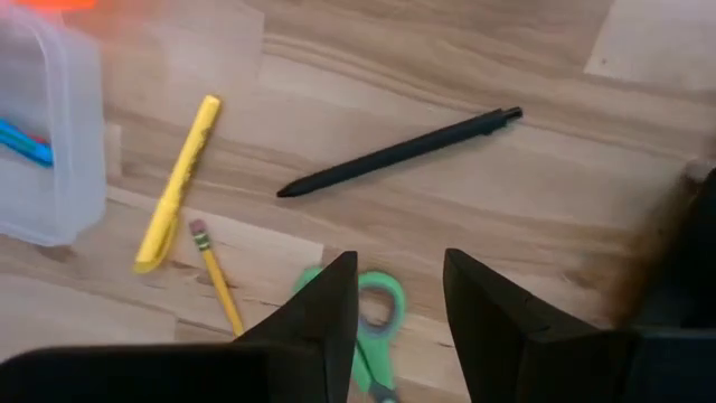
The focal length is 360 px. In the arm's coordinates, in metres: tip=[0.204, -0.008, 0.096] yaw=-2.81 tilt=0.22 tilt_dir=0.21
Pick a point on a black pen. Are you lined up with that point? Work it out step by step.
Black pen: at (493, 121)
Where the gripper would land: (423, 175)
Offset right in the picture: about 0.035 m
Offset up in the picture: about 0.032 m
Picture right, in the arm's axes = (cos(yaw), sin(yaw)) = (cos(-2.81), sin(-2.81)) = (-0.946, -0.326)
Picture up, in the arm's axes = (-sin(yaw), cos(yaw)) = (0.326, -0.946)
Move = offset right * picture right + offset up * picture up = 0.035 * (-0.946, -0.326) + 0.032 * (0.326, -0.946) = (-0.023, -0.042) m
Goal = tip + move = (0.204, -0.008) + (-0.023, -0.042) = (0.181, -0.050) m
Length of the move = sqrt((-0.023)^2 + (-0.042)^2) = 0.048 m
Lined up (within 0.02 m)? 0.048 >= 0.02, so no
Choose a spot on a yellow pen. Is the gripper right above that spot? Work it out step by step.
Yellow pen: at (158, 241)
Where the gripper would land: (423, 175)
Offset right in the picture: about -0.171 m
Offset up in the picture: about -0.051 m
Picture right, in the arm's axes = (cos(yaw), sin(yaw)) = (cos(-2.81), sin(-2.81)) = (-0.946, -0.326)
Picture up, in the arm's axes = (-sin(yaw), cos(yaw)) = (0.326, -0.946)
Move = offset right * picture right + offset up * picture up = -0.171 * (-0.946, -0.326) + (-0.051) * (0.326, -0.946) = (0.145, 0.104) m
Goal = tip + move = (0.204, -0.008) + (0.145, 0.104) = (0.349, 0.096) m
Length of the move = sqrt(0.145^2 + 0.104^2) = 0.178 m
Lined up (within 0.02 m)? 0.178 >= 0.02, so no
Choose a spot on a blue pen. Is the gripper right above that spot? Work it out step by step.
Blue pen: at (24, 144)
Where the gripper would land: (423, 175)
Offset right in the picture: about -0.246 m
Offset up in the picture: about 0.013 m
Picture right, in the arm's axes = (cos(yaw), sin(yaw)) = (cos(-2.81), sin(-2.81)) = (-0.946, -0.326)
Picture up, in the arm's axes = (-sin(yaw), cos(yaw)) = (0.326, -0.946)
Move = offset right * picture right + offset up * picture up = -0.246 * (-0.946, -0.326) + 0.013 * (0.326, -0.946) = (0.237, 0.068) m
Goal = tip + move = (0.204, -0.008) + (0.237, 0.068) = (0.441, 0.060) m
Length of the move = sqrt(0.237^2 + 0.068^2) = 0.247 m
Lined up (within 0.02 m)? 0.247 >= 0.02, so no
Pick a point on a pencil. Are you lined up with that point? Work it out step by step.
Pencil: at (197, 227)
Where the gripper would land: (423, 175)
Offset right in the picture: about -0.144 m
Offset up in the picture: about -0.041 m
Picture right, in the arm's axes = (cos(yaw), sin(yaw)) = (cos(-2.81), sin(-2.81)) = (-0.946, -0.326)
Picture up, in the arm's axes = (-sin(yaw), cos(yaw)) = (0.326, -0.946)
Move = offset right * picture right + offset up * picture up = -0.144 * (-0.946, -0.326) + (-0.041) * (0.326, -0.946) = (0.123, 0.086) m
Goal = tip + move = (0.204, -0.008) + (0.123, 0.086) = (0.327, 0.078) m
Length of the move = sqrt(0.123^2 + 0.086^2) = 0.150 m
Lined up (within 0.02 m)? 0.150 >= 0.02, so no
